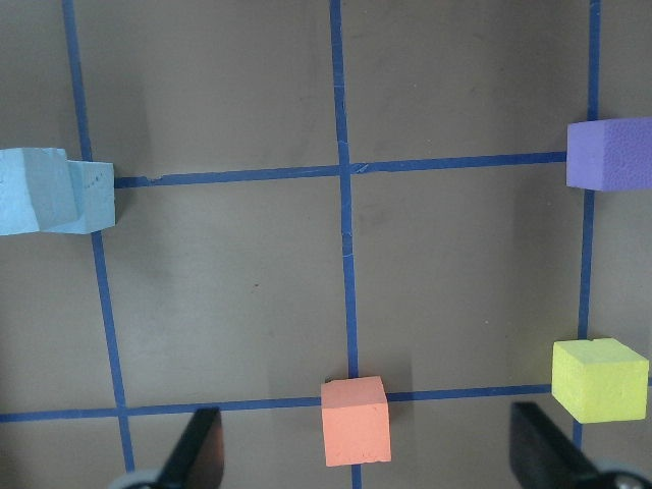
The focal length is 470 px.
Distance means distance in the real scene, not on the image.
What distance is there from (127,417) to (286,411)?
168 mm

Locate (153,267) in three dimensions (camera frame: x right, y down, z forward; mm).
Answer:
(-173, 23, 470)

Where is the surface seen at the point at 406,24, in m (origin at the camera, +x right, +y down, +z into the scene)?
(0.072, -0.200, 0.431)

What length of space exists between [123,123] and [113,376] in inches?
10.07

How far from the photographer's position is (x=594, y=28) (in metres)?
0.431

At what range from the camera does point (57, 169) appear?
1.220 ft

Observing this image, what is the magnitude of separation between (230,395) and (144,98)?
30.7 cm

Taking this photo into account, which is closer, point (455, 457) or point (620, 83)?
point (620, 83)

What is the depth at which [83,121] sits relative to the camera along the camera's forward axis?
1.459ft

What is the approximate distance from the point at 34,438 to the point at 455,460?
1.480 feet

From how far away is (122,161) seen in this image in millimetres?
451

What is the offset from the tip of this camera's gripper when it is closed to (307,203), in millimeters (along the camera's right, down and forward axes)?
(-32, -98, 299)

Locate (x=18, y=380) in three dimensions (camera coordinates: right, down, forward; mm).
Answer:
(-322, 141, 490)

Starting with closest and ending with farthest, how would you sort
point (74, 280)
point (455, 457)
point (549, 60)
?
1. point (549, 60)
2. point (74, 280)
3. point (455, 457)

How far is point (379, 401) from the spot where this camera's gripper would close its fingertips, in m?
0.293

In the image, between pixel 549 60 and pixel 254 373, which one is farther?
pixel 254 373

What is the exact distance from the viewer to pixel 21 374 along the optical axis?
19.24 inches

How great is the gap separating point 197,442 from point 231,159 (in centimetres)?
35.9

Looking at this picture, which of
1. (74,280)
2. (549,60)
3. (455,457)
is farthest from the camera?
(455,457)

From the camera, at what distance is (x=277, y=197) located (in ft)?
1.501

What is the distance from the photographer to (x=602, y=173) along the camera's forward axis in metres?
0.395

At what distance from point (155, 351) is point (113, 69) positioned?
277 millimetres

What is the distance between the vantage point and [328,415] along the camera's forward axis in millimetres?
434

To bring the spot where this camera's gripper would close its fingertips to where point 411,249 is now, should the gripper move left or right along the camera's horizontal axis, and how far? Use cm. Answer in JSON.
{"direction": "right", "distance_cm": 7.0}

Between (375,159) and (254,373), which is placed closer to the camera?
(375,159)

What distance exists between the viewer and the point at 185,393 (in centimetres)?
49.3

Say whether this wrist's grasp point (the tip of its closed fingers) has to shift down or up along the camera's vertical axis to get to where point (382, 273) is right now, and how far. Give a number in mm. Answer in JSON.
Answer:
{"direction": "up", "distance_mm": 29}
